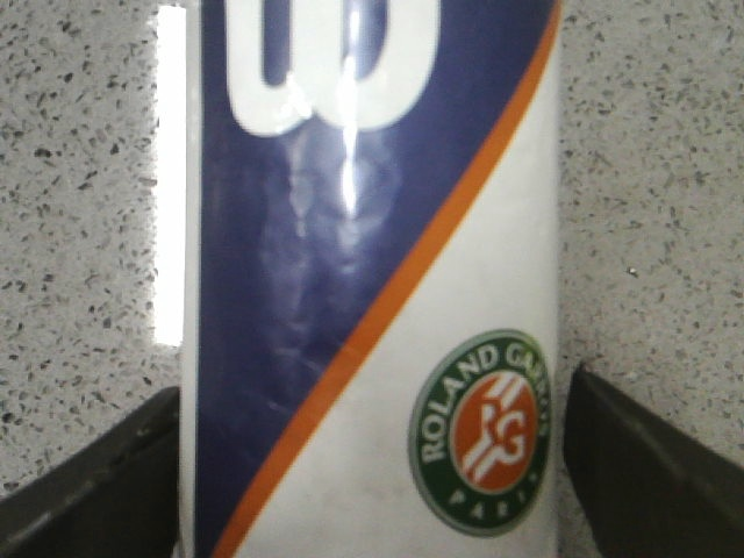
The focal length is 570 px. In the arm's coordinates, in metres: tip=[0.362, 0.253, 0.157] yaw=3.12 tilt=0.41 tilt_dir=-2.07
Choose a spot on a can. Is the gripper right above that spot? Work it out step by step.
Can: pixel (370, 340)
Where the gripper would land: (383, 422)
Offset right in the picture ≈ -0.009 m
Offset up in the picture ≈ 0.022 m
Picture right, in the arm's axes = (cos(yaw), sin(yaw)) = (cos(3.12), sin(3.12)) = (-1.000, 0.022)
Picture up, in the arm's axes = (-sin(yaw), cos(yaw)) = (-0.022, -1.000)
Move = offset right × picture right + offset up × picture up = -0.009 × (-1.000, 0.022) + 0.022 × (-0.022, -1.000) = (0.009, -0.022) m
Goal = tip + move = (0.362, 0.253) + (0.009, -0.022) = (0.371, 0.231) m
Distance to move = √(0.009² + (-0.022)²) = 0.024 m
Lined up (within 0.02 m)? 0.024 ≥ 0.02, so no
